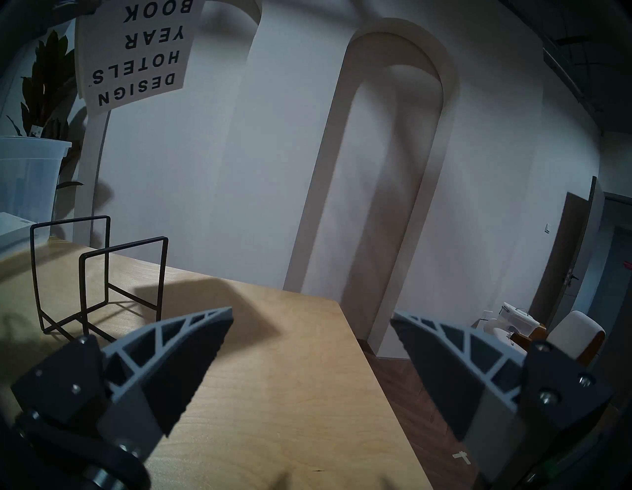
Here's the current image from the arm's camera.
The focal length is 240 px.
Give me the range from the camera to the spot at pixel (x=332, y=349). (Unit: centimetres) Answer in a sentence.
The camera is separated from the spot at pixel (x=332, y=349) by 39.7 centimetres.

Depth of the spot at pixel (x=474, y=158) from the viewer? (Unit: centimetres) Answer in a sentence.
The z-distance from the camera to the spot at pixel (x=474, y=158) is 148.4 centimetres.

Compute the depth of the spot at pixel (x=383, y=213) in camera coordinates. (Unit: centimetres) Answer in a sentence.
The spot at pixel (x=383, y=213) has a depth from the camera of 166.8 centimetres.

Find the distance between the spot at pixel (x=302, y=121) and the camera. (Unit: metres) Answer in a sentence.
The spot at pixel (x=302, y=121) sits 1.253 metres from the camera.

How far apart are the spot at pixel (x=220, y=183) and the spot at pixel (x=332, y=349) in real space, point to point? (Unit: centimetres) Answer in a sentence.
The actual distance between the spot at pixel (x=220, y=183) and the spot at pixel (x=332, y=349) is close to 113.9 centimetres.

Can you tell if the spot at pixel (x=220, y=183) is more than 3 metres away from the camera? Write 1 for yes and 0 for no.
0

